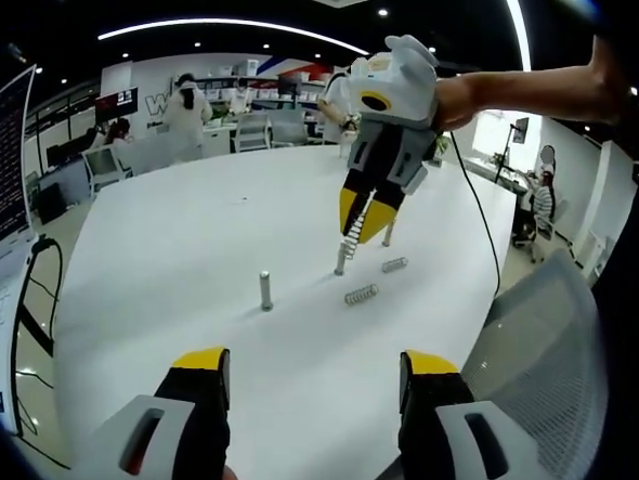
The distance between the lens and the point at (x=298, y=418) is 6.6 inches.
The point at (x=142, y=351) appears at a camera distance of 7.5 inches.
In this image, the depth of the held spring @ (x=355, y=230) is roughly 9.0 inches.
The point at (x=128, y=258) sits 12.8 inches from the camera.
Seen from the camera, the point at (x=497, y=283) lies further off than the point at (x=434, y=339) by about 4.3 inches.
